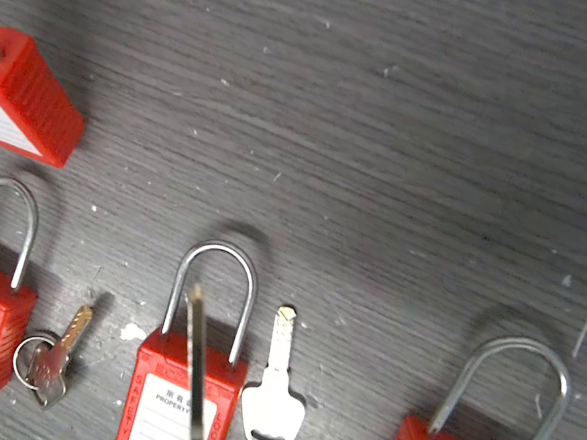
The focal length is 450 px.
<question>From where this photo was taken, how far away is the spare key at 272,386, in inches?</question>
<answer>6.7 in</answer>
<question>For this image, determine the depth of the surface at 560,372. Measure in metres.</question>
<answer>0.152 m</answer>
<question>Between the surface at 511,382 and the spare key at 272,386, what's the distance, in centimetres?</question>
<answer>7.9 cm</answer>
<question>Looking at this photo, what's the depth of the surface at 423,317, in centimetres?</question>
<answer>16.5 cm</answer>
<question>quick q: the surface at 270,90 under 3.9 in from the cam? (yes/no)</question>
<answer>No</answer>
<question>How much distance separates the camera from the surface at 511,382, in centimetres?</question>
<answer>16.5 cm</answer>
